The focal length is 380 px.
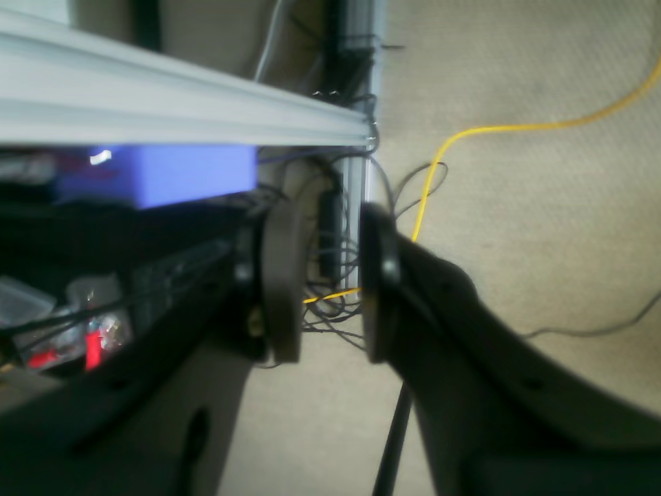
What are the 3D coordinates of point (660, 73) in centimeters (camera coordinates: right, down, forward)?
(57.6, -30.5, 65.2)

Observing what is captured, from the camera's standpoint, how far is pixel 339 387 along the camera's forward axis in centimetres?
100.7

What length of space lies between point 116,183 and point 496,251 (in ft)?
2.466

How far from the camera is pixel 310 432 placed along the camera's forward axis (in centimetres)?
108.1

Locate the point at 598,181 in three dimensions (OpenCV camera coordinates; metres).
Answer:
(0.514, -0.127, 0.720)

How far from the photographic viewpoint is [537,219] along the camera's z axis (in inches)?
30.34

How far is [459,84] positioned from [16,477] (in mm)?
855

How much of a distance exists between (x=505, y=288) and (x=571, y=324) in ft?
0.489

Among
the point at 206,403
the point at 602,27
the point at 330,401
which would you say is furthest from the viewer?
the point at 330,401

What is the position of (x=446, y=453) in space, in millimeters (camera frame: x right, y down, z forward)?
(23, 41, 75)

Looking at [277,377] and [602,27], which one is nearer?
[602,27]

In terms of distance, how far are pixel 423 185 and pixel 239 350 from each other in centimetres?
78.8

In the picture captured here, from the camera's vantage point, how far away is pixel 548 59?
27.60 inches

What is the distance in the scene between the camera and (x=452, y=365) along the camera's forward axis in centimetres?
6.8

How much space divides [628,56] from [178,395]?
89.3cm

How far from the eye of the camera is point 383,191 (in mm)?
861

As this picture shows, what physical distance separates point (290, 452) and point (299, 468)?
0.180 ft

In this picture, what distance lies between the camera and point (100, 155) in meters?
0.251

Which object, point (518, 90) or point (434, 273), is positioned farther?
point (518, 90)

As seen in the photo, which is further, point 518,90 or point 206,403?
point 518,90

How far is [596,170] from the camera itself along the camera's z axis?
2.353ft

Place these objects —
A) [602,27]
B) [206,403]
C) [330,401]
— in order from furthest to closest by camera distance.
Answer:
[330,401]
[602,27]
[206,403]

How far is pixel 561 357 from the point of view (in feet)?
2.681
